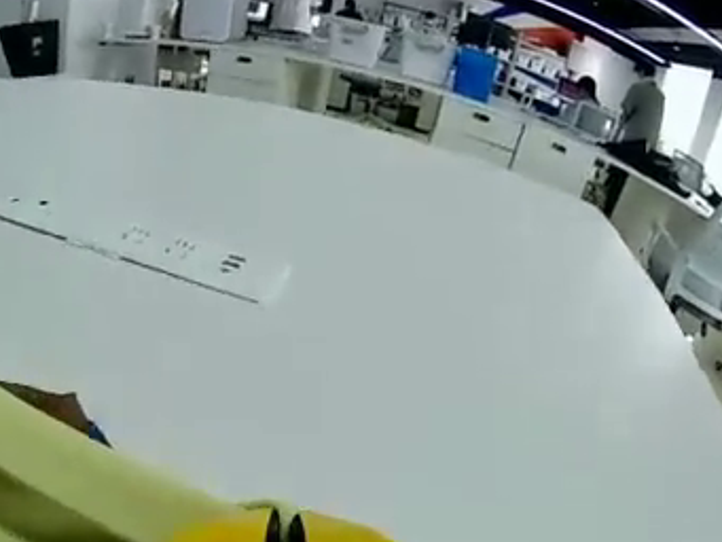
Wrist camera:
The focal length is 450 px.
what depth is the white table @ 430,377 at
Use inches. ~10.5 in
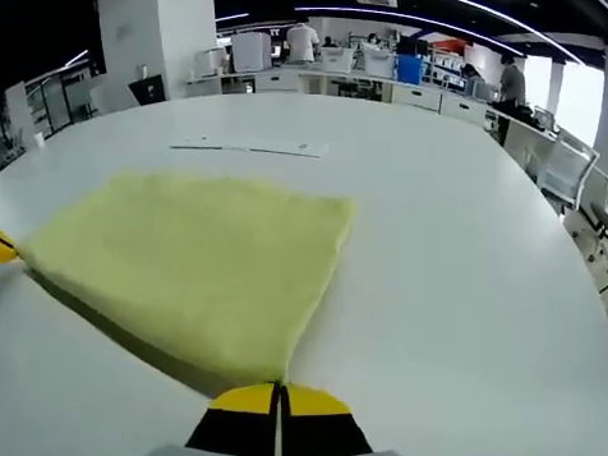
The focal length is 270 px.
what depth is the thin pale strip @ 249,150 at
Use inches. ~16.7 in
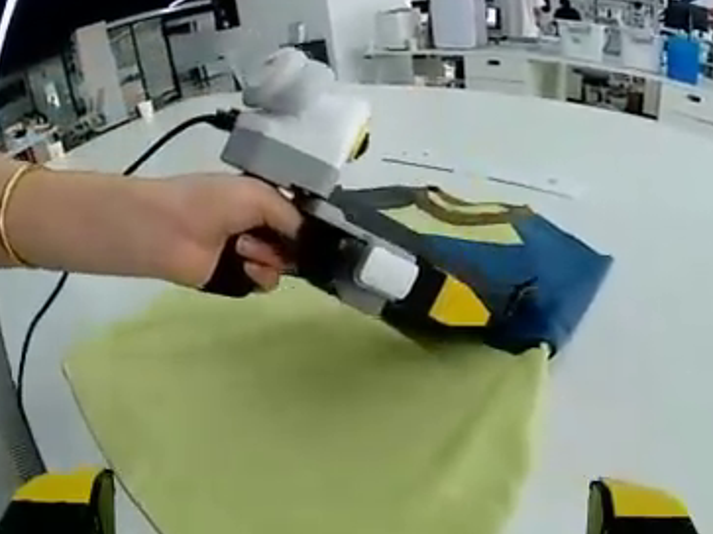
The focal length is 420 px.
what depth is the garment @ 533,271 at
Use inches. ~13.1 in
